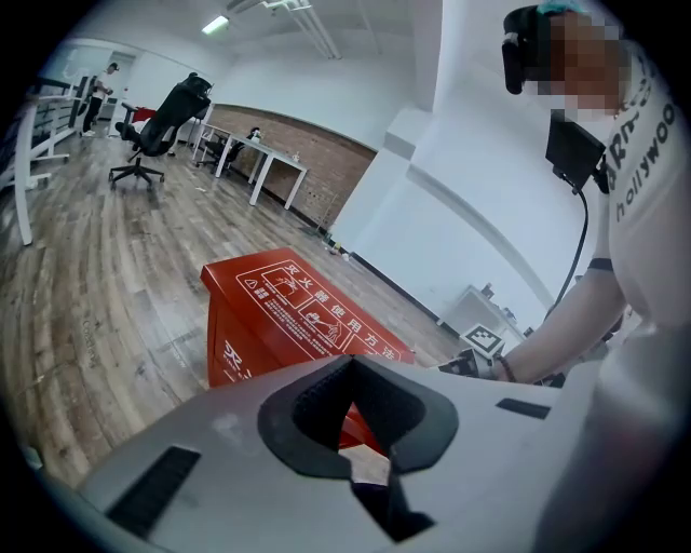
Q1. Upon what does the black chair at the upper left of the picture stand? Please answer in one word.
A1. Floor

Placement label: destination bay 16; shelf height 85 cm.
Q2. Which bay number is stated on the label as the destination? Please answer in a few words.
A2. Bay 16

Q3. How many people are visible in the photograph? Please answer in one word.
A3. Two

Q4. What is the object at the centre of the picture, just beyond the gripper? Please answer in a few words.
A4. A red fire extinguisher box

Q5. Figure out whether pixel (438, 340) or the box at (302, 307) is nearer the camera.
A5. The box at (302, 307).

